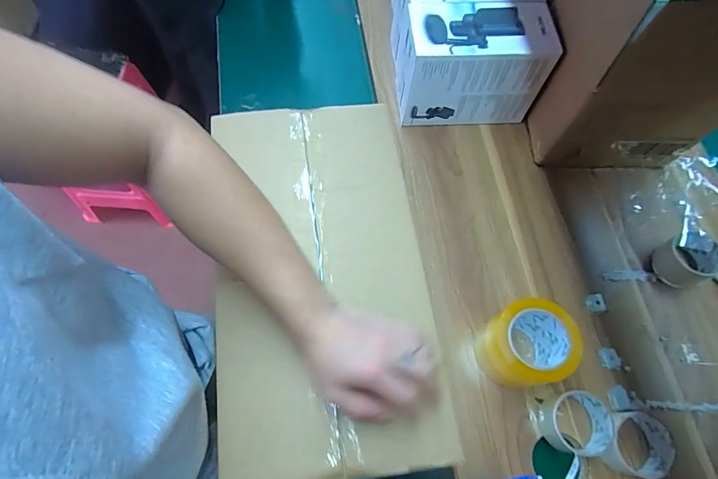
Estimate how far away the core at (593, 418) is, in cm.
53.2
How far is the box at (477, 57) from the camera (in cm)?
66.7
